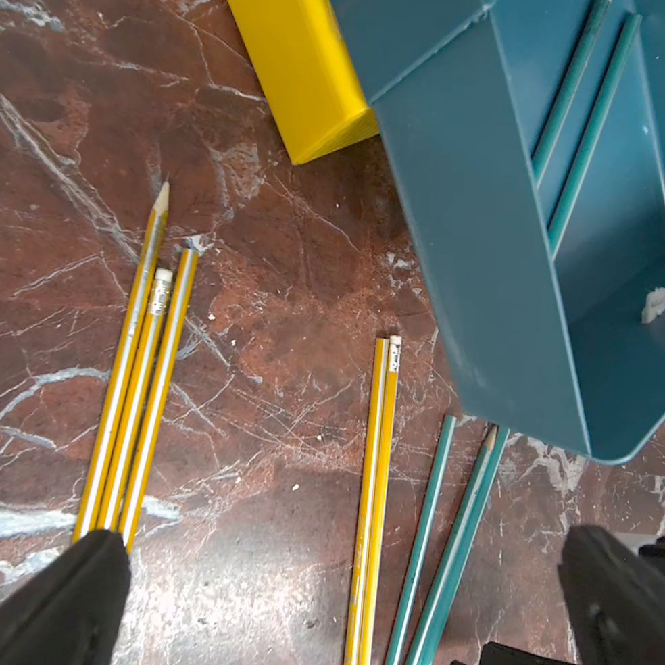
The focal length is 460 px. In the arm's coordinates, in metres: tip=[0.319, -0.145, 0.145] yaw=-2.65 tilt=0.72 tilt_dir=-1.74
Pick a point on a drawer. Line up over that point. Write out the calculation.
Drawer: at (469, 241)
Going straight down, the gripper lands at: (208, 429)
Offset right in the picture ≈ 0.059 m
Offset up in the picture ≈ 0.070 m
Picture right, in the arm's axes = (cos(yaw), sin(yaw)) = (cos(-2.65), sin(-2.65)) = (-0.882, -0.472)
Picture up, in the arm's axes = (-sin(yaw), cos(yaw)) = (0.472, -0.882)
Move = offset right × picture right + offset up × picture up = 0.059 × (-0.882, -0.472) + 0.070 × (0.472, -0.882) = (-0.019, -0.090) m
Goal = tip + move = (0.319, -0.145) + (-0.019, -0.090) = (0.300, -0.235) m
Length of the move = √((-0.019)² + (-0.090)²) = 0.092 m
Lined up before the move (within 0.02 m)? 0.092 ≥ 0.02, so no
